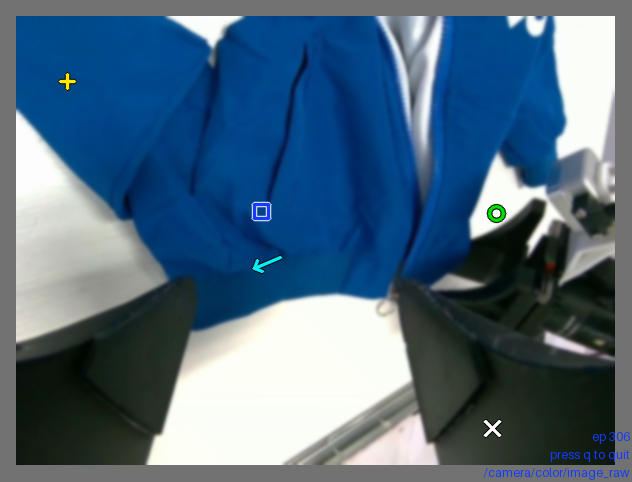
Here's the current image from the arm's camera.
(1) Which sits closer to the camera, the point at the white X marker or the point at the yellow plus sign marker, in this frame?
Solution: the point at the white X marker
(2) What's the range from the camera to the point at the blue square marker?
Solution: approx. 22.4 cm
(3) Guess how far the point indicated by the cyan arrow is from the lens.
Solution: approx. 24.0 cm
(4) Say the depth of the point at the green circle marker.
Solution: approx. 43.1 cm
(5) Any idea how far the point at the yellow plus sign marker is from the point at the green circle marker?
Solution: approx. 42.8 cm
